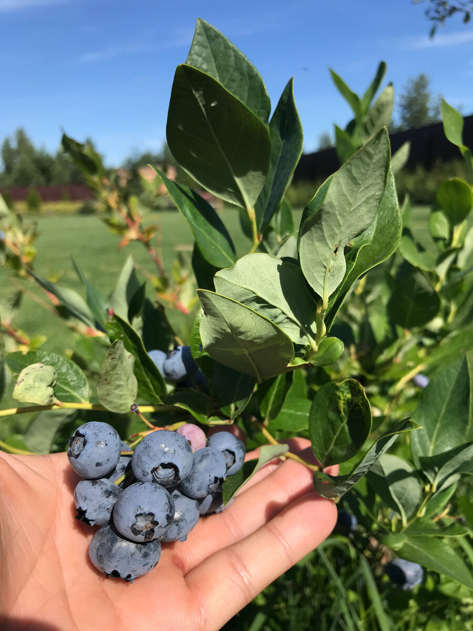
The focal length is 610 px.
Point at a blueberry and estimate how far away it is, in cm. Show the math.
Pixel: (122, 555)
Opposite edges: (89, 546), (157, 562)
Size in the image = √((157 - 89)² + (562 - 546)²) = 70 px
Actual size ≈ 2.1 cm
Depth = focal length · actual size / size in the image = 610 · 2.1 / 70 = 18.3 cm
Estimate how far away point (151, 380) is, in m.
0.195
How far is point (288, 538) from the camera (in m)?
0.227
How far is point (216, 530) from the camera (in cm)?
24.1
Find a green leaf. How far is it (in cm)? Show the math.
Pixel: (343, 214)
Opposite edges: (309, 283), (384, 129)
Size in the image = √((384 - 309)² + (283 - 129)²) = 171 px
Actual size ≈ 4.2 cm
Depth = focal length · actual size / size in the image = 610 · 4.2 / 171 = 15.0 cm
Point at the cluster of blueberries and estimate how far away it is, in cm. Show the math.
Pixel: (147, 489)
Opposite edges: (88, 523), (239, 439)
Size in the image = √((239 - 88)² + (523 - 439)²) = 173 px
Actual size ≈ 5.1 cm
Depth = focal length · actual size / size in the image = 610 · 5.1 / 173 = 18.0 cm
